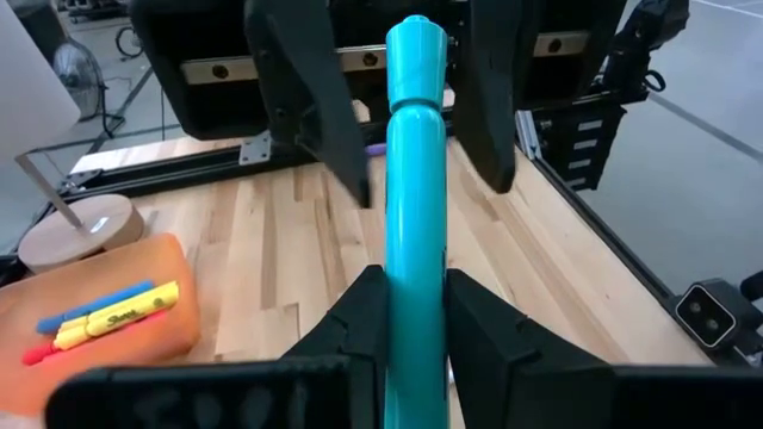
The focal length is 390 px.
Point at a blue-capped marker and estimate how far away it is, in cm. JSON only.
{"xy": [417, 39], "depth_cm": 10.3}
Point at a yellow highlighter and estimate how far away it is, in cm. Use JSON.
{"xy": [104, 321], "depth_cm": 39.3}
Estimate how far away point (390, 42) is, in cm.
10.9
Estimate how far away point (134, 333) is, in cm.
35.8
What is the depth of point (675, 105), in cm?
228.8
